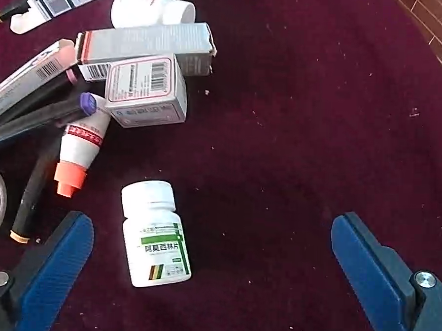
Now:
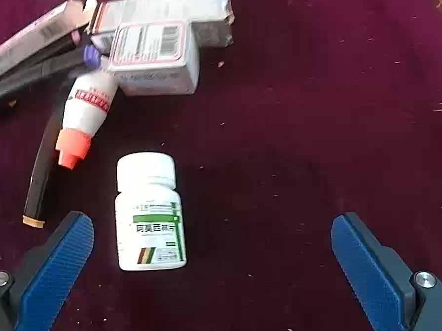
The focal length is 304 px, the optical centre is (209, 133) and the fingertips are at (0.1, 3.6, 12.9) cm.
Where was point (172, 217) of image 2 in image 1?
[175, 236]
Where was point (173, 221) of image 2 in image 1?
[177, 239]
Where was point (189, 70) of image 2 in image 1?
[179, 102]
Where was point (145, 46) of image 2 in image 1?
[137, 83]
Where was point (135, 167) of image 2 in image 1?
[138, 194]
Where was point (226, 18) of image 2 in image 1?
[210, 51]
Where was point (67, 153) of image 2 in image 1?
[65, 183]
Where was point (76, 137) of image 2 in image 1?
[72, 169]
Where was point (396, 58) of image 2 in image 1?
[371, 73]
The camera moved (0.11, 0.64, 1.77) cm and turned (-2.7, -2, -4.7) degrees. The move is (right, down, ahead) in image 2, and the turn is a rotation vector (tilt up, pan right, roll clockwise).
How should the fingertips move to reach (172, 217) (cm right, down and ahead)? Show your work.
Match in image 1: (175, 236)
Lens distortion: small
Without the rotation = (175, 236) rotated by (2.7, 2, 4.7) degrees = (179, 217)
Disparity in x = 179 - 172 = 7 px, too small to triangulate
Estimated depth ≈ 14.2 cm
Right of the camera = (x - centre x) · depth / focal length = (172 - 209) · 14.2 / 304 = -1.7 cm
Down from the camera = (y - centre y) · depth / focal length = (217 - 133) · 14.2 / 304 = 3.9 cm
Offset = (right, down, depth) - fingertips = (-1.7, 3.9, 14.2) - (0.1, 3.6, 12.9) = (-1.8, 0.3, 1.3) cm
Is that point where the fingertips would close? maybe
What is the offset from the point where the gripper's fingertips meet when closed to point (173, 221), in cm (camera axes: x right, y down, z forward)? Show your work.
Match in image 1: (177, 239)
Lens distortion: small
Without the rotation = (177, 239) rotated by (2.7, 2, 4.7) degrees = (180, 220)
Disparity in x = 180 - 173 = 7 px, too small to triangulate
Estimated depth ≈ 14.2 cm
Right of the camera = (x - centre x) · depth / focal length = (173 - 209) · 14.2 / 304 = -1.7 cm
Down from the camera = (y - centre y) · depth / focal length = (221 - 133) · 14.2 / 304 = 4.1 cm
Offset = (right, down, depth) - fingertips = (-1.7, 4.1, 14.2) - (0.1, 3.6, 12.9) = (-1.8, 0.5, 1.3) cm
Is that point where the fingertips would close? maybe
